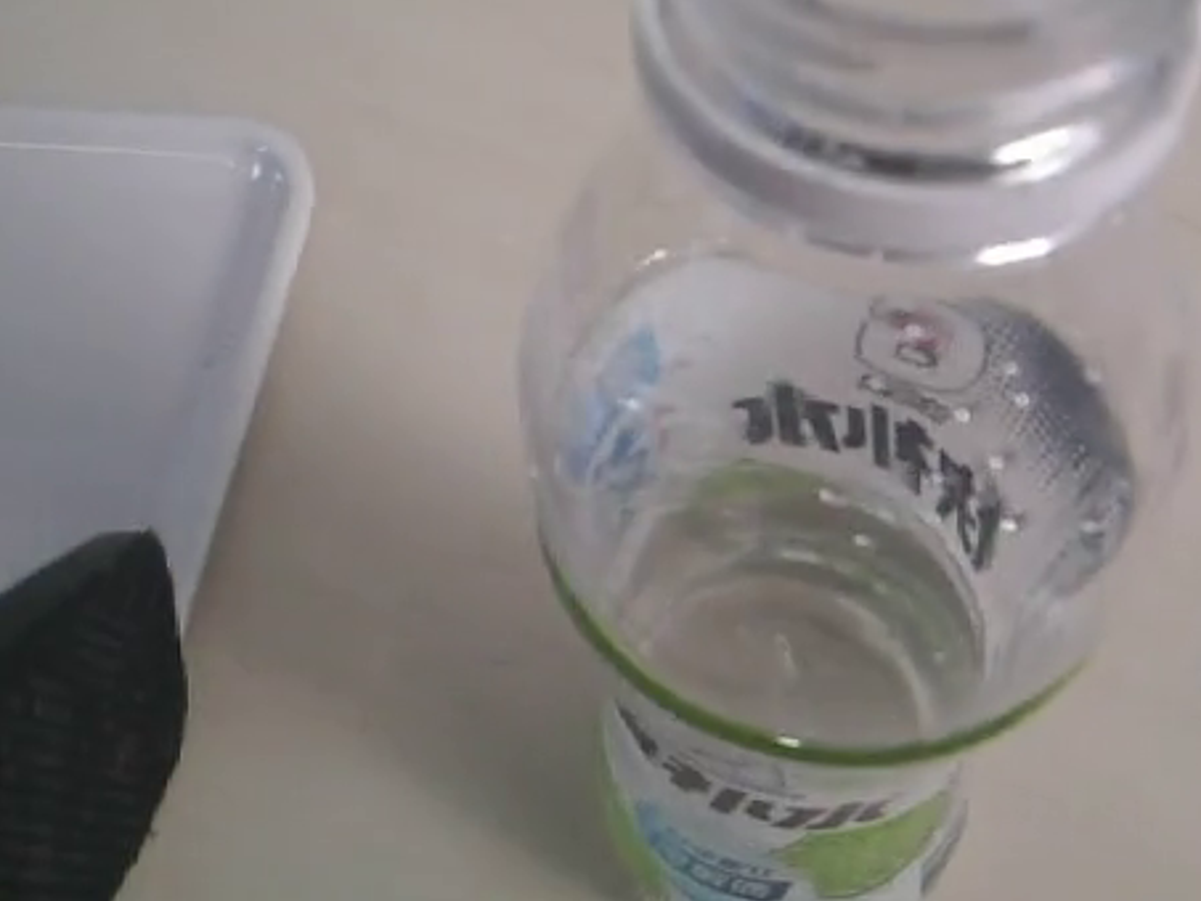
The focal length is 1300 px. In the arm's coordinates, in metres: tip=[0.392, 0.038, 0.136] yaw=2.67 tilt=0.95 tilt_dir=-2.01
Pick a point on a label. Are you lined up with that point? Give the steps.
Label: pixel (754, 849)
Where the gripper would land if lowered straight down: (708, 765)
Offset right in the picture ≈ 0.006 m
Offset up in the picture ≈ -0.003 m
Picture right, in the arm's axes = (cos(yaw), sin(yaw)) = (cos(2.67), sin(2.67)) = (-0.891, 0.454)
Picture up, in the arm's axes = (-sin(yaw), cos(yaw)) = (-0.454, -0.891)
Move = offset right × picture right + offset up × picture up = 0.006 × (-0.891, 0.454) + (-0.003) × (-0.454, -0.891) = (-0.004, 0.005) m
Goal = tip + move = (0.392, 0.038) + (-0.004, 0.005) = (0.388, 0.043) m
Length of the move = √((-0.004)² + 0.005²) = 0.006 m
Lined up (within 0.02 m)? 0.006 < 0.02, so yes
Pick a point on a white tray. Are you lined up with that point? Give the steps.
White tray: pixel (64, 279)
Where the gripper would land if lowered straight down: (708, 765)
Offset right in the picture ≈ -0.173 m
Offset up in the picture ≈ 0.154 m
Picture right, in the arm's axes = (cos(yaw), sin(yaw)) = (cos(2.67), sin(2.67)) = (-0.891, 0.454)
Picture up, in the arm's axes = (-sin(yaw), cos(yaw)) = (-0.454, -0.891)
Move = offset right × picture right + offset up × picture up = -0.173 × (-0.891, 0.454) + 0.154 × (-0.454, -0.891) = (0.084, -0.216) m
Goal = tip + move = (0.392, 0.038) + (0.084, -0.216) = (0.476, -0.178) m
Length of the move = √(0.084² + (-0.216)²) = 0.232 m
Lined up (within 0.02 m)? 0.232 ≥ 0.02, so no
